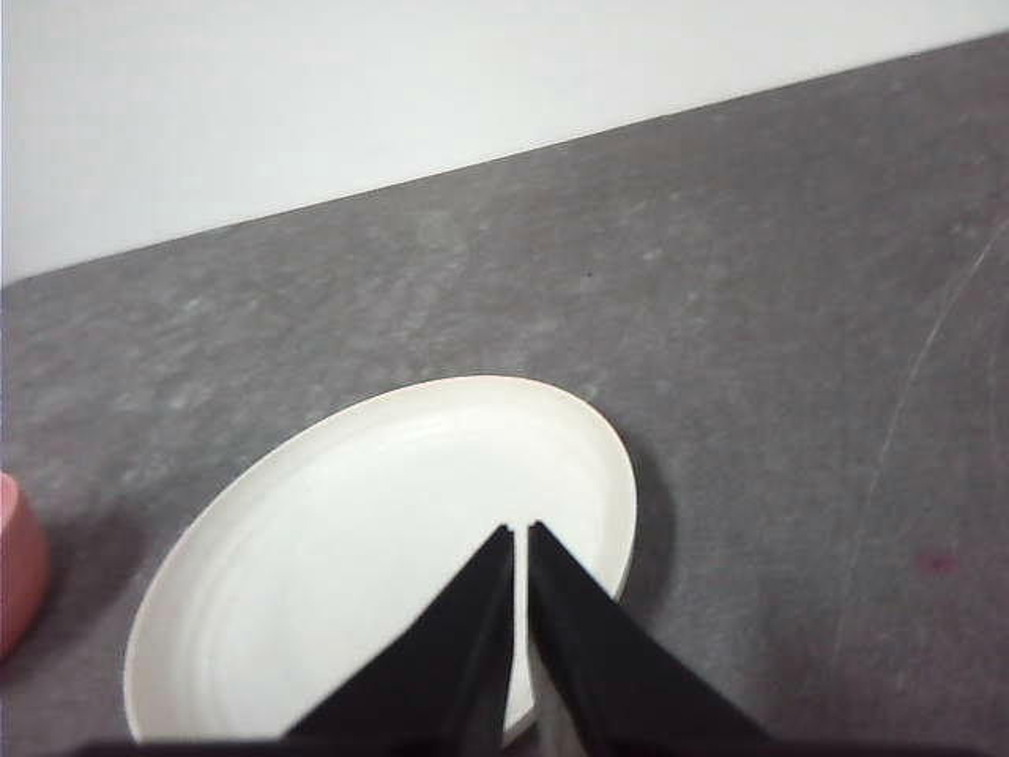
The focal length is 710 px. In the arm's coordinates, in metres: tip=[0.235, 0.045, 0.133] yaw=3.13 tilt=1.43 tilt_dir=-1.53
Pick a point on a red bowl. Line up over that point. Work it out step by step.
Red bowl: at (21, 566)
Going straight down, the gripper lands: below the picture
Gap right in the picture ≈ -0.253 m
Gap up in the picture ≈ 0.137 m
Picture right, in the arm's axes = (cos(yaw), sin(yaw)) = (cos(3.13), sin(3.13)) = (-1.000, 0.012)
Picture up, in the arm's axes = (-sin(yaw), cos(yaw)) = (-0.012, -1.000)
Move = gap right × picture right + gap up × picture up = -0.253 × (-1.000, 0.012) + 0.137 × (-0.012, -1.000) = (0.251, -0.140) m
New position = tip + move = (0.235, 0.045) + (0.251, -0.140) = (0.486, -0.095) m
Distance to move = √(0.251² + (-0.140)²) = 0.287 m
Lined up to begin with (within 0.02 m)? 0.287 ≥ 0.02, so no
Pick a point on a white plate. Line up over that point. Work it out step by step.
White plate: at (364, 554)
Going straight down, the gripper lands: below the picture
Gap right in the picture ≈ -0.105 m
Gap up in the picture ≈ 0.130 m
Picture right, in the arm's axes = (cos(yaw), sin(yaw)) = (cos(3.13), sin(3.13)) = (-1.000, 0.012)
Picture up, in the arm's axes = (-sin(yaw), cos(yaw)) = (-0.012, -1.000)
Move = gap right × picture right + gap up × picture up = -0.105 × (-1.000, 0.012) + 0.130 × (-0.012, -1.000) = (0.103, -0.131) m
New position = tip + move = (0.235, 0.045) + (0.103, -0.131) = (0.338, -0.086) m
Distance to move = √(0.103² + (-0.131)²) = 0.167 m
Lined up to begin with (within 0.02 m)? 0.167 ≥ 0.02, so no
